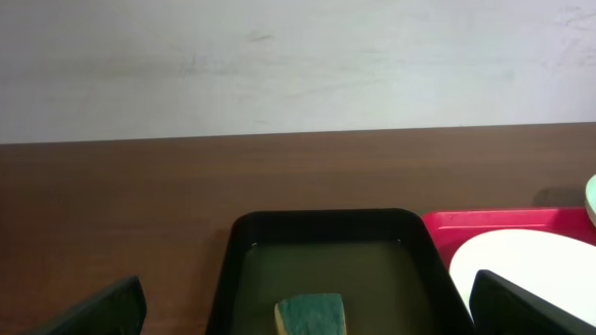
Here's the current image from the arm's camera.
What depth does the camera see the spot at <562, 164> at? Report lengths in inches. Roughly is fine. Format: JSON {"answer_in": 20}
How far into the scene is the spot at <435, 120>, counting from the camera? Report lengths in inches. Roughly is fine. Format: JSON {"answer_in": 25}
i need the depth for the spot at <4, 125>
Report lengths in inches. Roughly is fine. Format: JSON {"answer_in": 23}
The spot at <303, 312> is how far from the camera? Report lengths in inches. Roughly is fine. Format: JSON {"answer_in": 10}
I want to know how far the spot at <431, 251> is from the camera. Report lengths in inches. Roughly is fine. Format: JSON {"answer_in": 12}
Camera-to-spot at <190, 164> range? Report lengths in inches. Roughly is fine. Format: JSON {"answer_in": 21}
